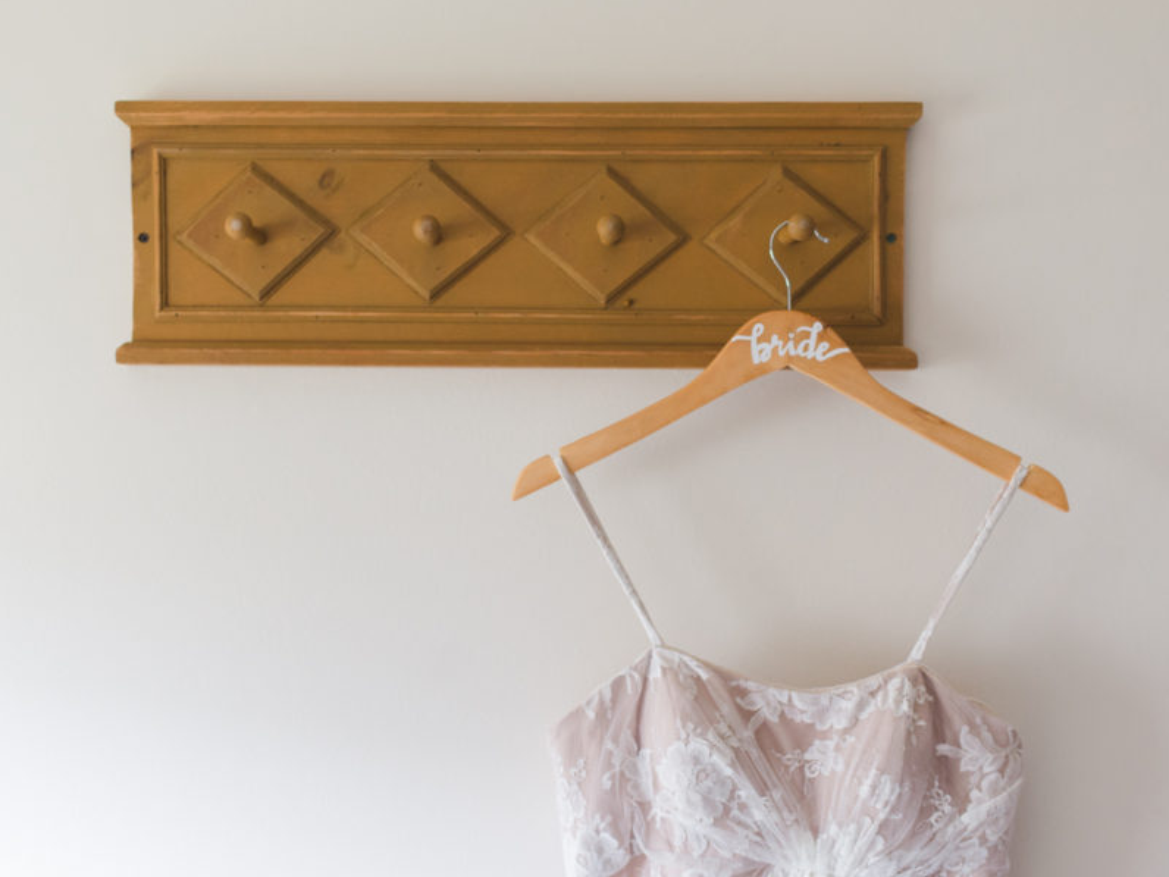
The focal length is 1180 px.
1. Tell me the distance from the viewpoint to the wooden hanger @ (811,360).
92.0 cm.
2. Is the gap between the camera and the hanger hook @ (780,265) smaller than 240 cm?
Yes.
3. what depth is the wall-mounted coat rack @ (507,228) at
100.5 cm.
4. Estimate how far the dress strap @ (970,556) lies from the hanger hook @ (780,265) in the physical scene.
28.5 cm.
